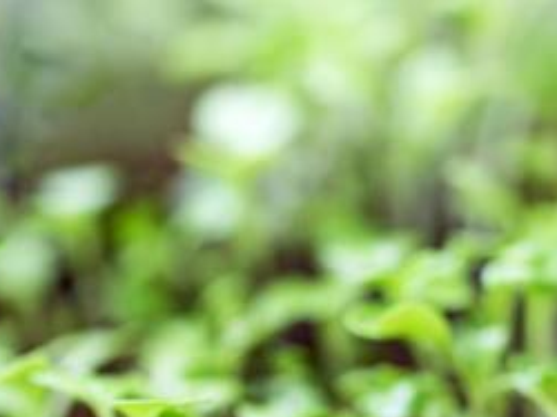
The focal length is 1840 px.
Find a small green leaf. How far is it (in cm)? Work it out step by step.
Location: (402, 324)
Edge pixels: (346, 315), (448, 331)
Span in the image = √((448 − 346)² + (331 − 315)²) = 103 px
Actual span ≈ 1.8 cm
Depth = focal length × actual span ÷ span in the image = 1840 × 1.8 ÷ 103 = 32.2 cm
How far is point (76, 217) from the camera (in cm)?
40.6
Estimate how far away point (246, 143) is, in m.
0.408
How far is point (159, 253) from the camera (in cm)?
42.9
